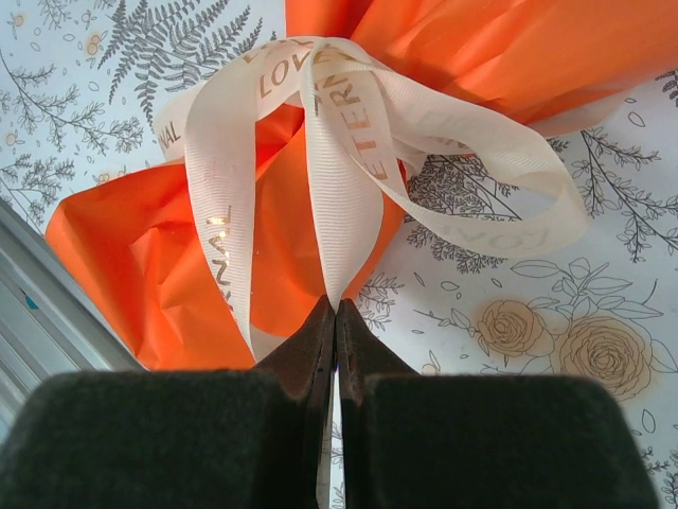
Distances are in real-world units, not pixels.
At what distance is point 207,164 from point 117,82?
194mm

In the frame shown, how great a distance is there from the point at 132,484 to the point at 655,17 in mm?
175

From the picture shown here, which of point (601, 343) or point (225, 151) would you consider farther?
point (601, 343)

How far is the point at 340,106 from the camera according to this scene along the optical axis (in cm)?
13.2

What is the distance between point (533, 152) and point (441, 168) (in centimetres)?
6.7

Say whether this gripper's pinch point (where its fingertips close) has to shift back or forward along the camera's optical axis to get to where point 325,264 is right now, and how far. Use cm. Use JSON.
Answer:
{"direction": "back", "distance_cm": 2.3}

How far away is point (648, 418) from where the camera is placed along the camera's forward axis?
0.180 metres

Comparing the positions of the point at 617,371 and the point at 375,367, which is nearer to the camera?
the point at 375,367

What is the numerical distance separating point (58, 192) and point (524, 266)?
30.3 cm

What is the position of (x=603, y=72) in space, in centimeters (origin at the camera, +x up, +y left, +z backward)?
(6.1, -8.9, -14.0)

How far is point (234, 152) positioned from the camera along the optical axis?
0.142 metres

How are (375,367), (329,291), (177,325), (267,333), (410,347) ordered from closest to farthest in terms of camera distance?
(375,367) → (329,291) → (267,333) → (177,325) → (410,347)

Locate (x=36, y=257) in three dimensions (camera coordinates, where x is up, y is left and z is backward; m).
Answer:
(-0.003, 0.218, -0.295)

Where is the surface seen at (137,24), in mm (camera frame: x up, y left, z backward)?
(152, 136, -274)

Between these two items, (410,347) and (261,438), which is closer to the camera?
(261,438)

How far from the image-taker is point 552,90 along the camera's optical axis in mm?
143

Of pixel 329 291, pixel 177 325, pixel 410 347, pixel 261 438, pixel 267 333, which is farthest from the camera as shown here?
pixel 410 347

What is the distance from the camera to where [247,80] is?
0.477 ft

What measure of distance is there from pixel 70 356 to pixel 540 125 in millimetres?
318

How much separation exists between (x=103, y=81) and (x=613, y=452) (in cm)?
33.7

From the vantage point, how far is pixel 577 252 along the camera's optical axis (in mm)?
191

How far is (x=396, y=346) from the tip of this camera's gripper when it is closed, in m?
0.077

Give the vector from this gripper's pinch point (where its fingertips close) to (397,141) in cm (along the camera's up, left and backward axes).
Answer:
(6.3, -2.4, -1.4)

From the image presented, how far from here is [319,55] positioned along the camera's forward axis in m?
0.134

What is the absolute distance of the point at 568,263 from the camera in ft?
0.631

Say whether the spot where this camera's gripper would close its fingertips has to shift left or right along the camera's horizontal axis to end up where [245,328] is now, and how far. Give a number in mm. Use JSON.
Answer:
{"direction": "left", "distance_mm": 31}

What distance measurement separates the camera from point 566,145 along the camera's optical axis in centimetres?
19.5
